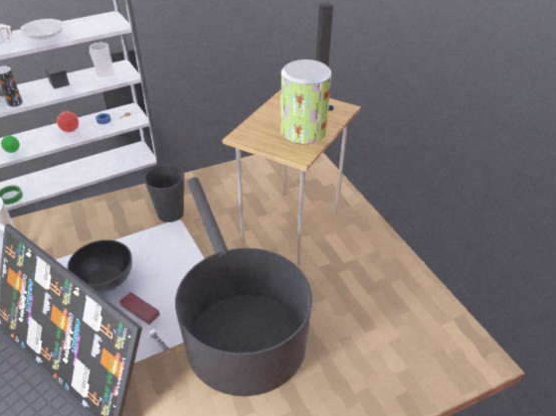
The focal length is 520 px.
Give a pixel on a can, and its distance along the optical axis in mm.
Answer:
(304, 101), 771 mm

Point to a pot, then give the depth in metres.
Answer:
(242, 314), 0.860 metres

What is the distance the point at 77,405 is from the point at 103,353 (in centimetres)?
11.9

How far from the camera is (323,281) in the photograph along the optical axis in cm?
92.3

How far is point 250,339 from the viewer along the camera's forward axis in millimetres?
823

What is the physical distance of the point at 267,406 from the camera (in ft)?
2.427

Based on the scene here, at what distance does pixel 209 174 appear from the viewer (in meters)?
1.161

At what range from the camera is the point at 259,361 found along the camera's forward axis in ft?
2.266

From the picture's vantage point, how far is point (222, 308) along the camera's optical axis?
0.870 m

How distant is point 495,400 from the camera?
1445 mm

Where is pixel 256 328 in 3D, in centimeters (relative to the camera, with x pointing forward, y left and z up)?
(83.9, 3.6, -19.8)

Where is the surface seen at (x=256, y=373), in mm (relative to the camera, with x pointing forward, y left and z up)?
(710, 31, -232)

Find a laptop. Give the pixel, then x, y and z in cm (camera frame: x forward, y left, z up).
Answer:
(16, 399), at (72.9, 37.8, -27.7)

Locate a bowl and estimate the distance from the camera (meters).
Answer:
[101,264], 0.938 meters

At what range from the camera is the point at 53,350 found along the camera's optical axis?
0.741 metres

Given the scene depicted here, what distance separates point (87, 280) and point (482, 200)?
1693 mm
